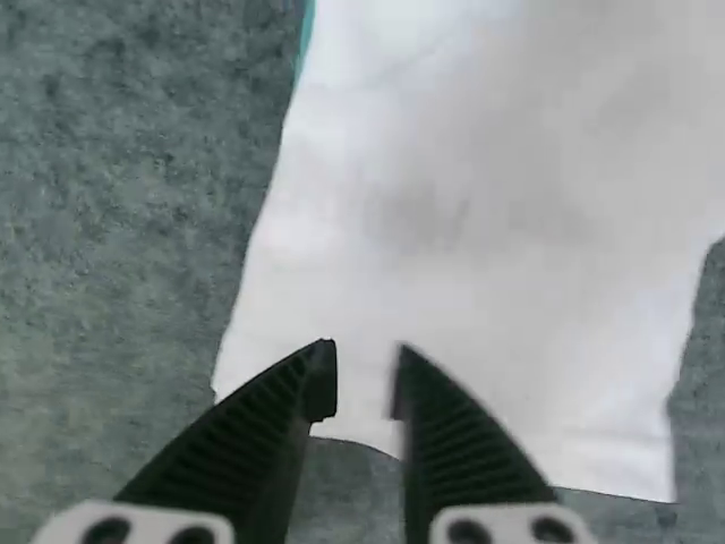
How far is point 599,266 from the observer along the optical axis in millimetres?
235

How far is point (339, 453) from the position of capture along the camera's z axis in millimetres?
262

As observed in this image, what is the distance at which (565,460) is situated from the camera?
258mm

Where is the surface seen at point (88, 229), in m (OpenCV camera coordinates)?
(-0.124, -0.019, 0.224)

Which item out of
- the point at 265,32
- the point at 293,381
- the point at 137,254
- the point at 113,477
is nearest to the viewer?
the point at 293,381

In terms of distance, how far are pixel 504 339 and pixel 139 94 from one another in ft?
0.614

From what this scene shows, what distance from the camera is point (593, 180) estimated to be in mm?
229

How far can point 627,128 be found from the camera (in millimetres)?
224

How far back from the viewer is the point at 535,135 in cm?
22.2

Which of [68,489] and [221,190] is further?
[68,489]

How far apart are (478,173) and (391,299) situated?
0.219 ft

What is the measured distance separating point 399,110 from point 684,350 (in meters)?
0.186

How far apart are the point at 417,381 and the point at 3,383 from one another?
226mm

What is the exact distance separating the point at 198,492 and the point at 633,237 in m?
0.221

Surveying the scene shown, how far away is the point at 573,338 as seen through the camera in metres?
0.239

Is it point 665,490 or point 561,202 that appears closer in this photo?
point 561,202

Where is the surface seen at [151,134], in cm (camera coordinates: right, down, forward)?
(-9.3, -5.8, 21.5)

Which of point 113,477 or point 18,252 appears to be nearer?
point 18,252

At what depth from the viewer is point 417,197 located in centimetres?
22.1

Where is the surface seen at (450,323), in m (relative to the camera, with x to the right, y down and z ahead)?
(0.034, 0.023, 0.226)

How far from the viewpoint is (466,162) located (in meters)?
0.222

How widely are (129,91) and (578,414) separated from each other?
0.815ft

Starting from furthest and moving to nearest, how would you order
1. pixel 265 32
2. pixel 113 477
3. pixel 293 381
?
pixel 113 477
pixel 265 32
pixel 293 381
